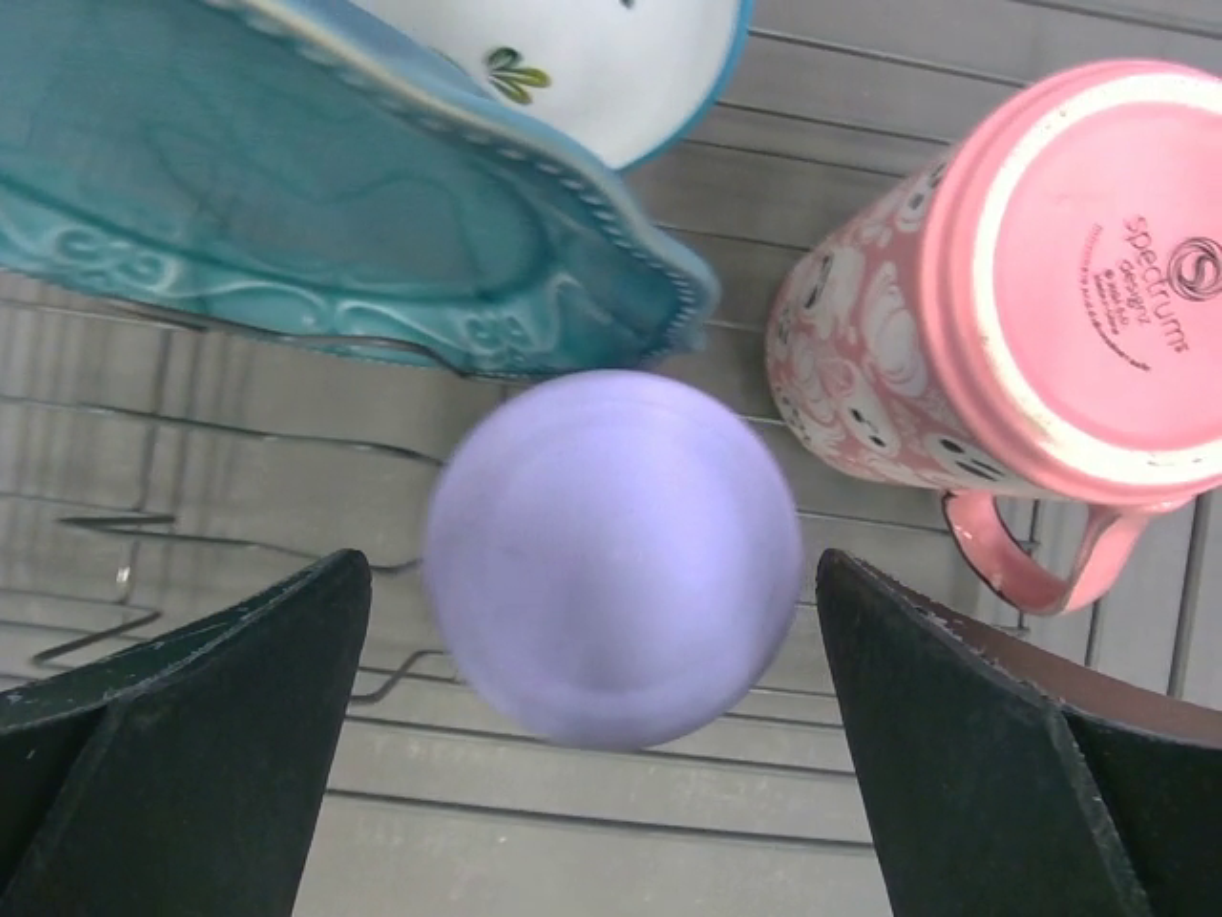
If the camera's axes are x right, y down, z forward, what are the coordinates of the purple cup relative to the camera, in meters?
0.000, 0.012, 0.116
